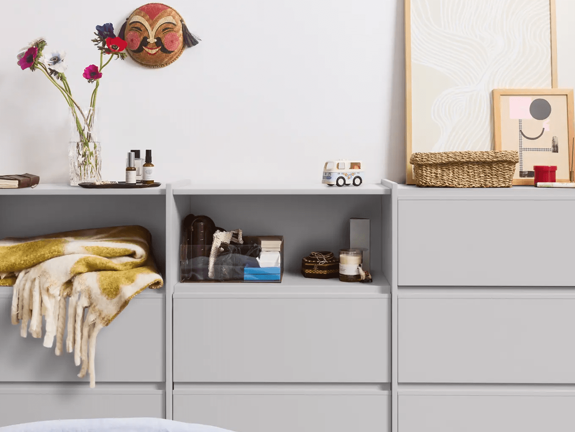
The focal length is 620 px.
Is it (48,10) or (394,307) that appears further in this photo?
(48,10)

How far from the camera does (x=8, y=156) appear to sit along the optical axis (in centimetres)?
224

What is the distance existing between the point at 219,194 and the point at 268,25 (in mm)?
734

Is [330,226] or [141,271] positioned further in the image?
[330,226]

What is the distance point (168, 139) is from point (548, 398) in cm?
152

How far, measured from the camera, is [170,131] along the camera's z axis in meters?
2.25

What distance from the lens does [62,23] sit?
2227 mm

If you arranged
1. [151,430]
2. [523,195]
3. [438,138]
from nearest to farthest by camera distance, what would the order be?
[151,430], [523,195], [438,138]

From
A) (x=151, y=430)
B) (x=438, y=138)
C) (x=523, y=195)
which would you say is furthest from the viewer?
(x=438, y=138)

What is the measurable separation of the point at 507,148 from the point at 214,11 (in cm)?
116

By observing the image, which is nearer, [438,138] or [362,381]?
[362,381]

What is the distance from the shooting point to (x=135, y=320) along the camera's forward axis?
1857mm

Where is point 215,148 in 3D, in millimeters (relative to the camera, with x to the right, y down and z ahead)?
(-264, -248, 2247)

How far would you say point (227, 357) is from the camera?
6.10 feet

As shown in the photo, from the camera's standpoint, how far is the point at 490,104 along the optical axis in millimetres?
2232

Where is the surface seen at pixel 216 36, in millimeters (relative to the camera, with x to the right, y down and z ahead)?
(-258, -652, 2235)

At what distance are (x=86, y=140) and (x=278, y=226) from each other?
732 millimetres

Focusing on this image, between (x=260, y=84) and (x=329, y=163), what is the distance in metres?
0.45

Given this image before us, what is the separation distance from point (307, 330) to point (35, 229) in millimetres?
1090

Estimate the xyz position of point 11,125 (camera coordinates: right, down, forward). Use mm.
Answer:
(-1010, -332, 2238)

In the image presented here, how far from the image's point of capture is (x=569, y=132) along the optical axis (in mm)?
2201

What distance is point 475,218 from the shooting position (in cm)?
186

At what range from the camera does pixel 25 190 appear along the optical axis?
6.19 feet
